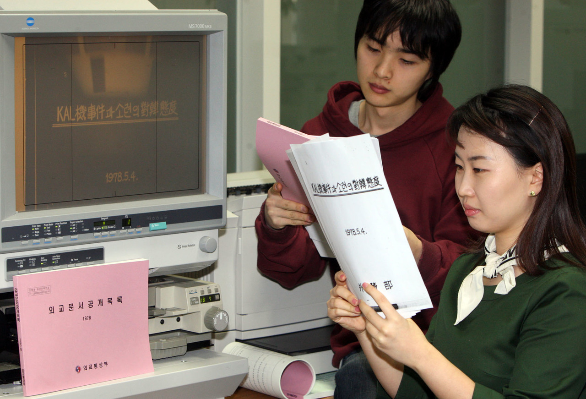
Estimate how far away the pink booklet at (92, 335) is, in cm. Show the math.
Edges: (17, 335), (147, 319)
Real size ≈ 21.0 cm
Size in the image = √((147 - 17)² + (335 - 319)²) = 131 px
Focal length ≈ 1650 px
Distance = focal length × real size / size in the image = 1650 × 21.0 / 131 = 264.5 cm
